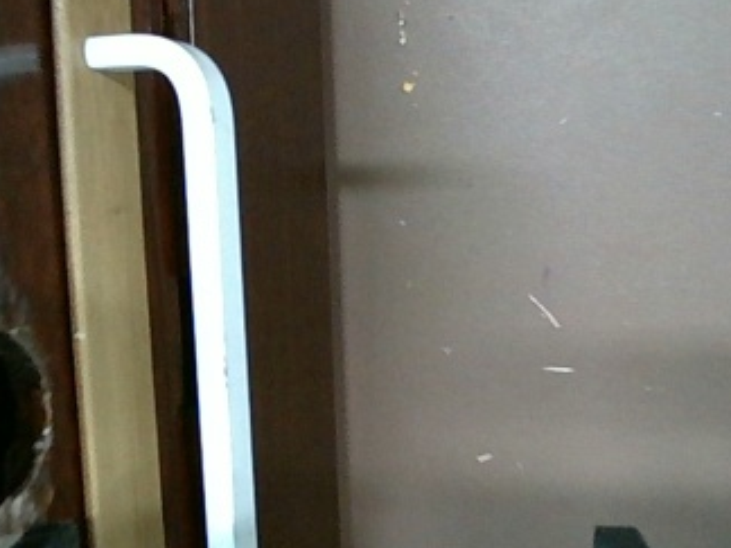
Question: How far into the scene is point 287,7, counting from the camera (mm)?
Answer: 301 mm.

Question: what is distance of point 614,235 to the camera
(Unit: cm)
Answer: 32.1 cm.

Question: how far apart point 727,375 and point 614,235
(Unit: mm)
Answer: 65 mm.

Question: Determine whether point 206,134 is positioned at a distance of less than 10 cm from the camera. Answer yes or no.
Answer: No.

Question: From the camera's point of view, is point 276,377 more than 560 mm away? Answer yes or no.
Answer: No.

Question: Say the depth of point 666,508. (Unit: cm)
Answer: 33.1 cm.

